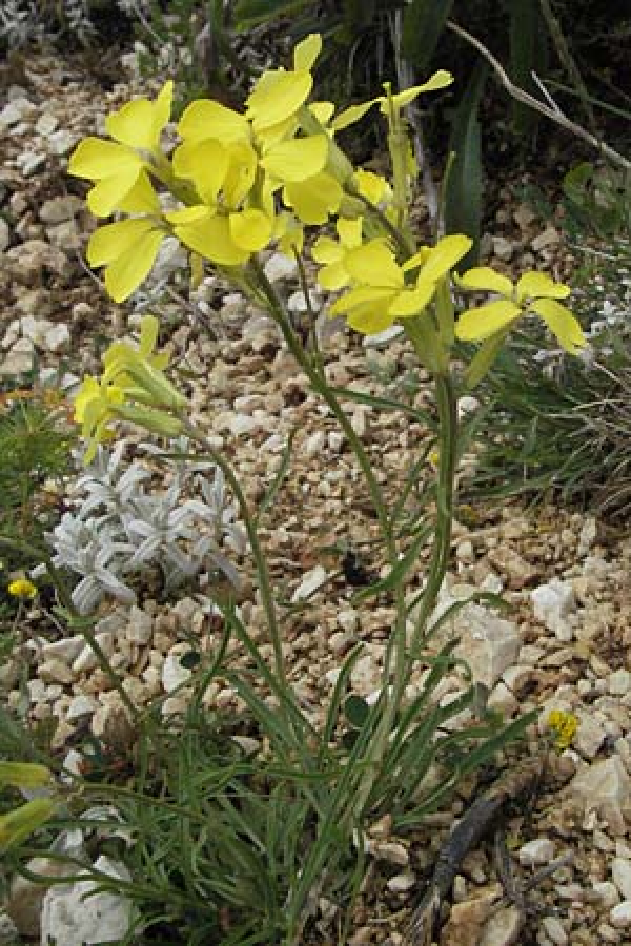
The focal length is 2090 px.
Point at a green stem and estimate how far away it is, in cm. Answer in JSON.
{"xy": [329, 400], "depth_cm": 44.9}
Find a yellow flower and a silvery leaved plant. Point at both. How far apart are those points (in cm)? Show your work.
Yellow flower: at (129, 392), depth ≈ 46.3 cm
Silvery leaved plant: at (144, 528), depth ≈ 64.1 cm
Gap in the image plane ≈ 3.7 cm
Depth gap = 64.1 - 46.3 = 17.8 cm
Straight-line distance = √(gap in the image plane² + depth gap²) = √(3.7² + 17.8²) = 18.2 cm
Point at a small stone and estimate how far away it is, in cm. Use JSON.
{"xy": [554, 606], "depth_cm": 60.1}
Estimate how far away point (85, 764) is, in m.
0.578
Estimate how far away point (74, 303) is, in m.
0.810
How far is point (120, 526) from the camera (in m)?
0.658
